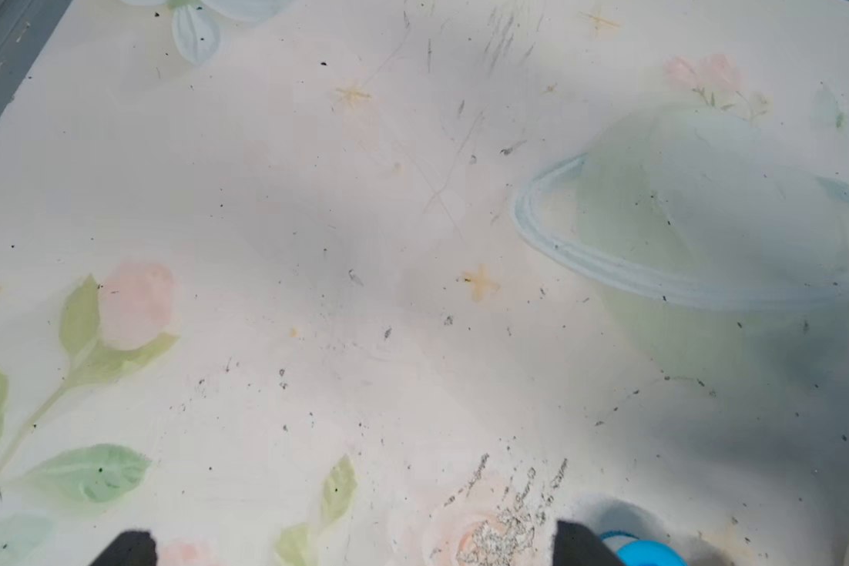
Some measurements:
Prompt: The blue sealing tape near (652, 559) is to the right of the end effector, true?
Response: Yep

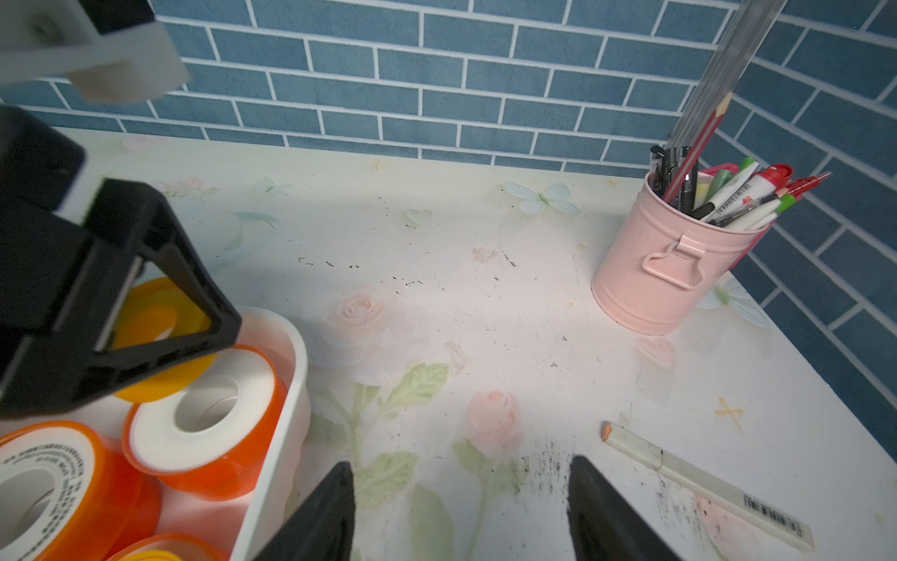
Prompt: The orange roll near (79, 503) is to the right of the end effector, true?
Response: Nope

